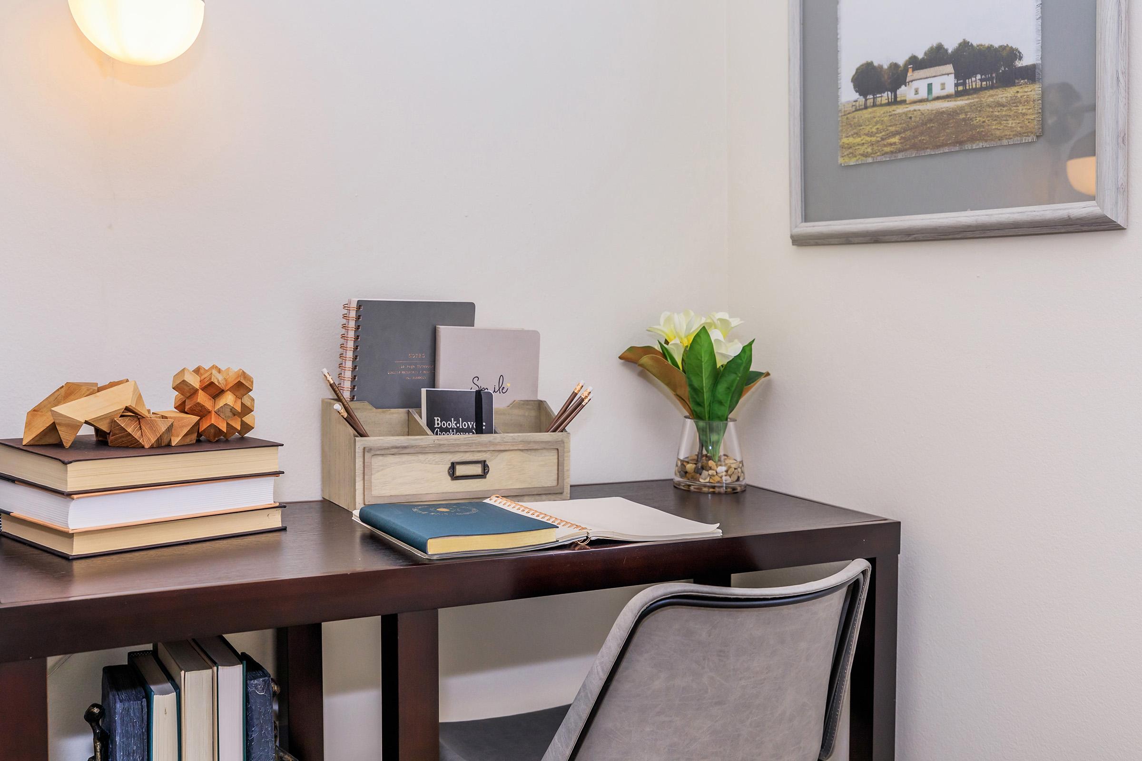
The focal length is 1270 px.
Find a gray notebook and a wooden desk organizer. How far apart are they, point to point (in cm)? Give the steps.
Gray notebook: pixel (395, 348), depth ≈ 158.6 cm
Wooden desk organizer: pixel (442, 459), depth ≈ 150.3 cm
Difference in the image plane ≈ 14.9 cm
Depth difference = 158.6 - 150.3 = 8.3 cm
Straight-line distance = √(difference in the image plane² + depth difference²) = √(14.9² + 8.3²) = 17.1 cm
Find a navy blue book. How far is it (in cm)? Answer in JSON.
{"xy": [463, 528], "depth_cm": 130.4}
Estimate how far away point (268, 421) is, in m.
1.583
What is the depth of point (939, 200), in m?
1.509
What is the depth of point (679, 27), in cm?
183.4
